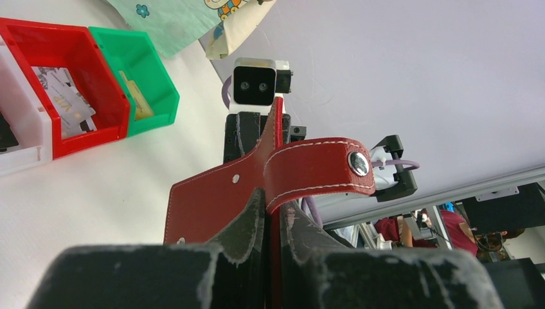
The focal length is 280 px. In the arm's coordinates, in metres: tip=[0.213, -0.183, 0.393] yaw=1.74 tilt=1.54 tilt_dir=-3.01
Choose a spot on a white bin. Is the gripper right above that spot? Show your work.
White bin: at (23, 112)
Where the gripper would land: (202, 217)
Gap right in the picture ~ -0.102 m
Gap up in the picture ~ 0.179 m
Picture right, in the arm's axes = (cos(yaw), sin(yaw)) = (cos(1.74), sin(1.74)) = (-0.168, 0.986)
Picture up, in the arm's axes = (-sin(yaw), cos(yaw)) = (-0.986, -0.168)
Move = gap right * picture right + gap up * picture up = -0.102 * (-0.168, 0.986) + 0.179 * (-0.986, -0.168) = (-0.159, -0.131) m
Target = tip + move = (0.213, -0.183) + (-0.159, -0.131) = (0.054, -0.314) m
Distance to move = sqrt((-0.159)**2 + (-0.131)**2) = 0.206 m
Lined up (within 0.02 m)? 0.206 >= 0.02, so no
